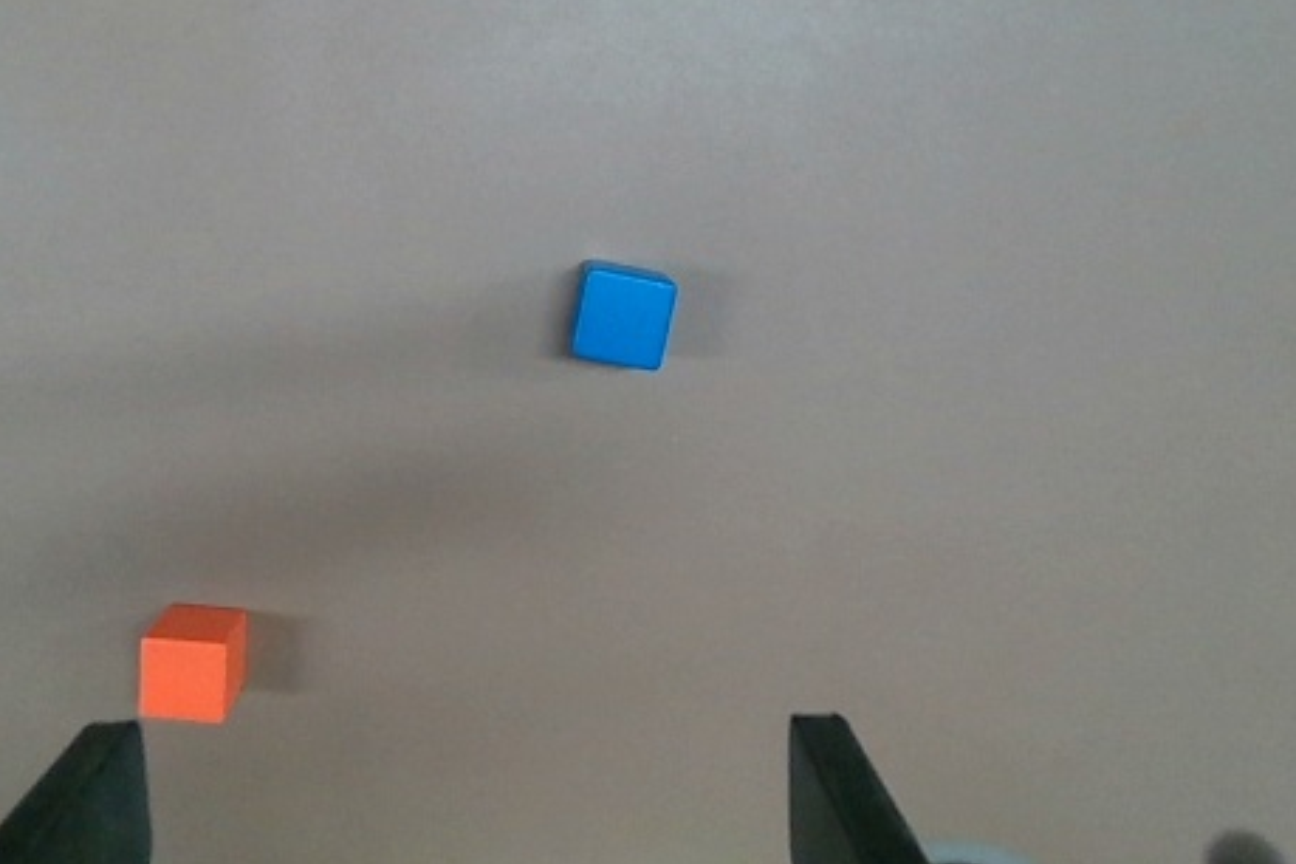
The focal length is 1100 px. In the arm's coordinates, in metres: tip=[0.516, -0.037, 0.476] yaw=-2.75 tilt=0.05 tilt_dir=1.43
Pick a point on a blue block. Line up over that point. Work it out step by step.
Blue block: pixel (622, 317)
Going straight down, the gripper lands at: (536, 306)
Offset right in the picture ≈ 0.047 m
Offset up in the picture ≈ -0.001 m
Picture right, in the arm's axes = (cos(yaw), sin(yaw)) = (cos(-2.75), sin(-2.75)) = (-0.924, -0.382)
Picture up, in the arm's axes = (-sin(yaw), cos(yaw)) = (0.382, -0.924)
Move = offset right * picture right + offset up * picture up = 0.047 * (-0.924, -0.382) + (-0.001) * (0.382, -0.924) = (-0.044, -0.017) m
New position = tip + move = (0.516, -0.037) + (-0.044, -0.017) = (0.472, -0.054) m
Length of the move = sqrt((-0.044)^2 + (-0.017)^2) = 0.047 m
Lined up to begin with (within 0.02 m)? 0.047 >= 0.02, so no
